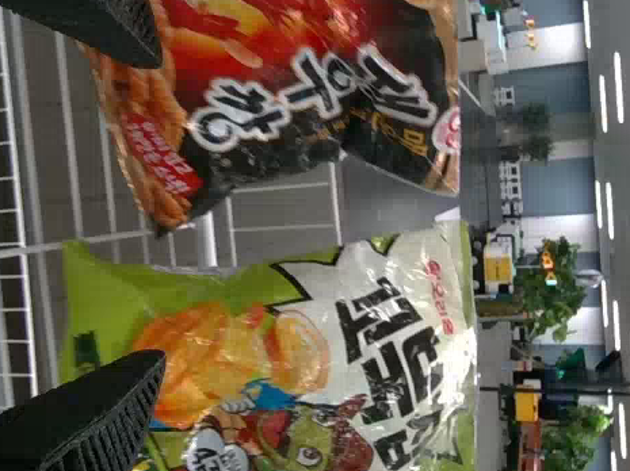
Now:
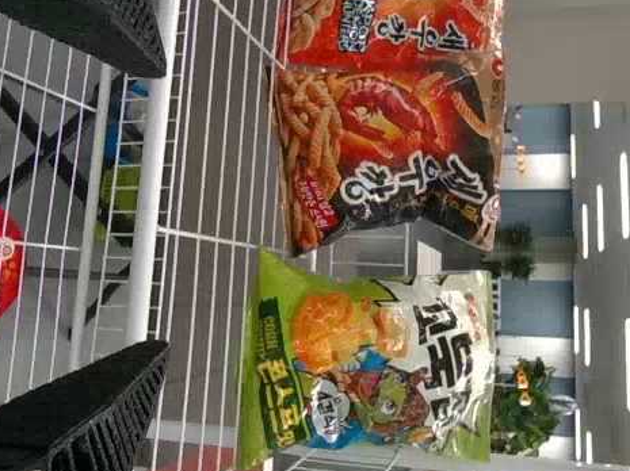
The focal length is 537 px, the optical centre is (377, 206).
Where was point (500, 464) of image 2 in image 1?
out of view
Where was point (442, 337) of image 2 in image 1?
[387, 344]
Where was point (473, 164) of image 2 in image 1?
[406, 59]
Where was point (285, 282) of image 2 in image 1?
[108, 301]
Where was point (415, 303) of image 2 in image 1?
[339, 298]
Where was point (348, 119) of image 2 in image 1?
[176, 7]
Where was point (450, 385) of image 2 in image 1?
[405, 412]
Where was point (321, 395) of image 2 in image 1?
[201, 454]
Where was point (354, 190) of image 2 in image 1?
[214, 128]
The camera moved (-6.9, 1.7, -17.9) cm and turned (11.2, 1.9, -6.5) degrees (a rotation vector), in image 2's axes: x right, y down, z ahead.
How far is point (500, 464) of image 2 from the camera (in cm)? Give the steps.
In image 1: out of view, so can't triangulate
Estimated depth ≈ 46.1 cm
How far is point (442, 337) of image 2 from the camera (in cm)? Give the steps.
In image 1: (387, 344)
Lens distortion: small
Corrected for the turn = (387, 344) rotated by (-11.2, -1.9, 6.5) degrees = (346, 463)
Disparity in y = 463 - 337 = 126 px
Pixels from centre = 463 - 206 = 257 px
Depth = (focal length × move down - pixels from centre × move ahead) / disparity = (537 × 1.7 - 257 × (-17.9)) / 126 = (912.9 - (-4600.3)) / 126 = 5513.2 / 126 = 43.8 cm
